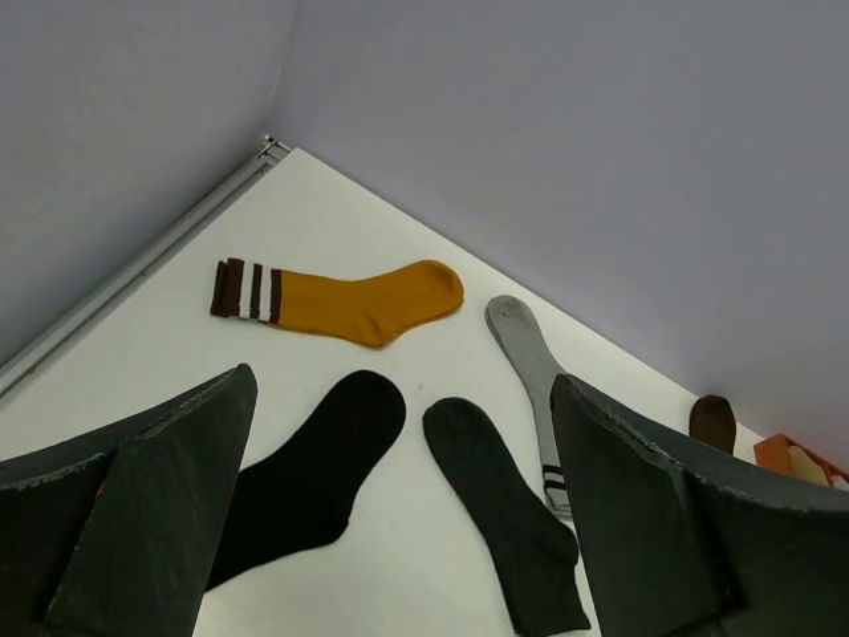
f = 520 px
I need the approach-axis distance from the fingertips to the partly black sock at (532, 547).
Close to 3.0 in.

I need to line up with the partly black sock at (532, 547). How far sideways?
Estimate: 4.5 in right.

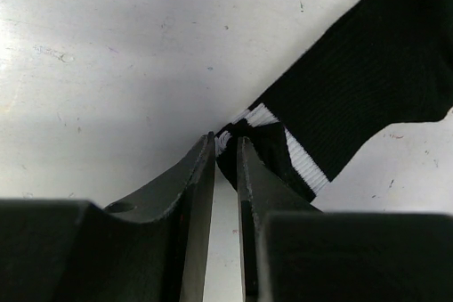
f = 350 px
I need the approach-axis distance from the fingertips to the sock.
Close to 2.1 in.

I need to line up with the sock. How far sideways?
Estimate: 3.7 in right.

